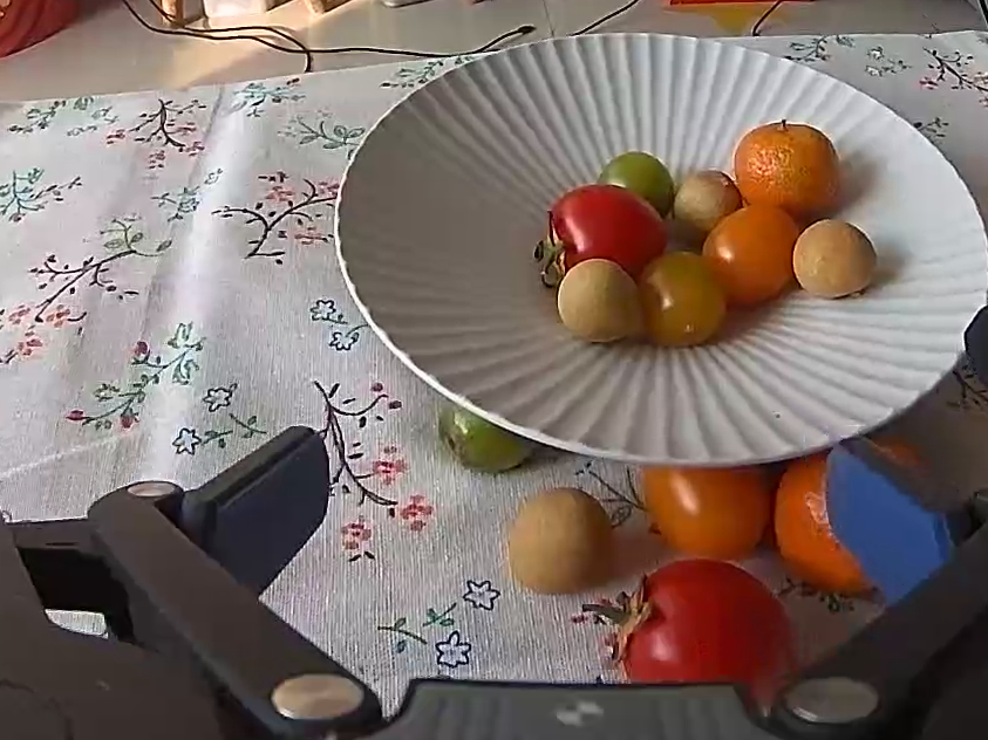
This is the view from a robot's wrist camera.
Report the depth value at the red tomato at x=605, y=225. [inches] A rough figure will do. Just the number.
11

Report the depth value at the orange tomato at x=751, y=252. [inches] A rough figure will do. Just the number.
11

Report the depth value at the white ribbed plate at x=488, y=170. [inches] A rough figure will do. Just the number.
12

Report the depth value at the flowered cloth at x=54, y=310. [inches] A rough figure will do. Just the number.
11

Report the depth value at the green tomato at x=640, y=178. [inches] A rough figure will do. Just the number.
12

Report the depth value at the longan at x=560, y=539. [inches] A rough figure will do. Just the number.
8

